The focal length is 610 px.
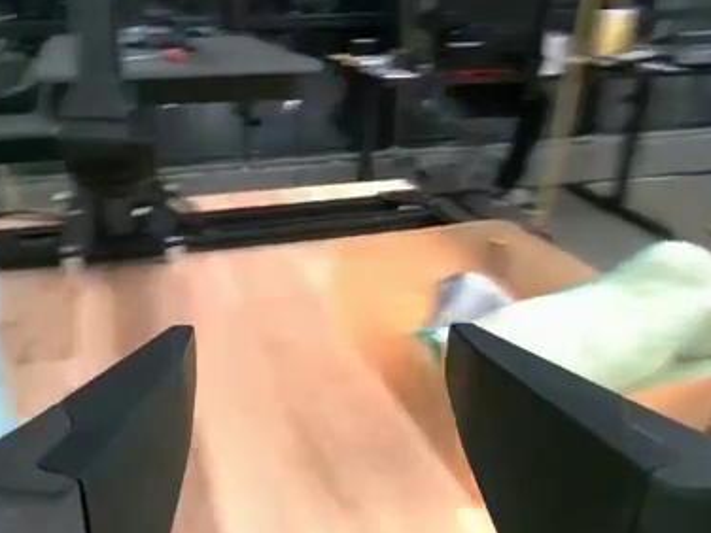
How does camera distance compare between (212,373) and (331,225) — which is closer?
(212,373)

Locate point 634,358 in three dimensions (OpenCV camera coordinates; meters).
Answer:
(0.159, 0.053, 0.382)

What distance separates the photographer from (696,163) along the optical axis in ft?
13.541

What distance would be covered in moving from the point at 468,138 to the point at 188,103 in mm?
2914

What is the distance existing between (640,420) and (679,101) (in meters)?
5.031

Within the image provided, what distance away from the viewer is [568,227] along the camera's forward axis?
3141mm

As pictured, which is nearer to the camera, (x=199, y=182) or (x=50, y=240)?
(x=50, y=240)

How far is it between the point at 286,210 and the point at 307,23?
2.859 m

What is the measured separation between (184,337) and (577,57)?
2.758 m

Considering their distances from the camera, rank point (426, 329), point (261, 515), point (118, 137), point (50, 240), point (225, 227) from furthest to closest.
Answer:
point (225, 227), point (50, 240), point (118, 137), point (426, 329), point (261, 515)

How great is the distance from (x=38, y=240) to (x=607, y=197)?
10.818ft

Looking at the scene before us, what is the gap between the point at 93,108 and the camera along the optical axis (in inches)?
22.08

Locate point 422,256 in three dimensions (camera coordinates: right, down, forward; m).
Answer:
(0.059, -0.010, 0.586)

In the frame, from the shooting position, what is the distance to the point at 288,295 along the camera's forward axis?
595mm

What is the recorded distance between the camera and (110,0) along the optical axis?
0.544 m

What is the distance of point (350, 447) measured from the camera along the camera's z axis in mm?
411

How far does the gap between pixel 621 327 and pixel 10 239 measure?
0.584 m

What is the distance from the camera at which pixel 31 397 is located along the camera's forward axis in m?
0.421

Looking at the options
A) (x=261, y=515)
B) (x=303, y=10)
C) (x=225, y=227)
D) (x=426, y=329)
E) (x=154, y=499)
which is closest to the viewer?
(x=154, y=499)

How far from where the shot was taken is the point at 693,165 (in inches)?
160.59

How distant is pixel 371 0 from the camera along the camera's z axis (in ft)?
11.122

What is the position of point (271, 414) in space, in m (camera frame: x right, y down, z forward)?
(-0.061, 0.105, 0.432)

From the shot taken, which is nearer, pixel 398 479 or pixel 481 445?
pixel 481 445
